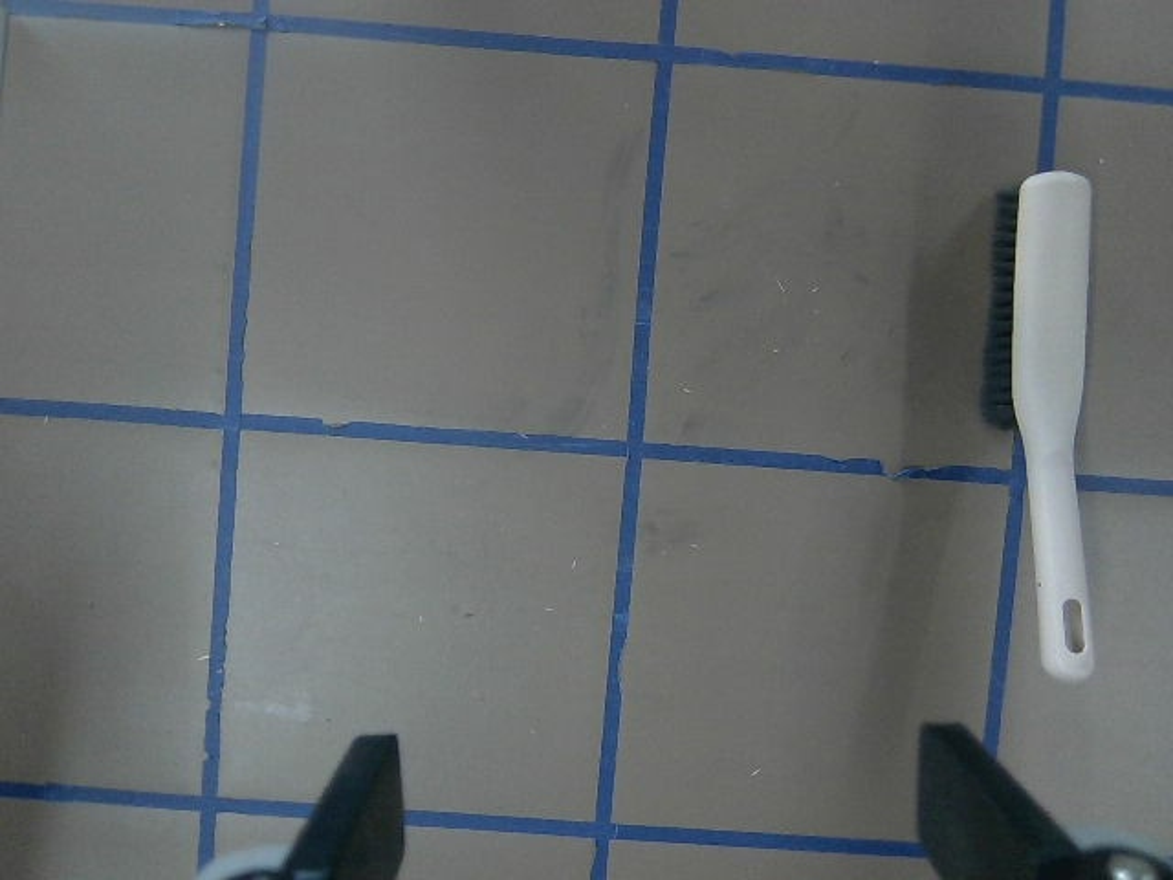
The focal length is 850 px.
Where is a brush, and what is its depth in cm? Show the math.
Pixel: (1052, 404)
Opposite edges: (1035, 175), (1039, 651)
Size in pixels = √((1039 - 1035)² + (651 - 175)²) = 476 px
Physical size ≈ 28.6 cm
Depth = focal length · physical size / size in pixels = 850 · 28.6 / 476 = 51.1 cm
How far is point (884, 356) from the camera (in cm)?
51.7
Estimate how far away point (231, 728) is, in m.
0.52
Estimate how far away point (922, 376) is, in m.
0.52
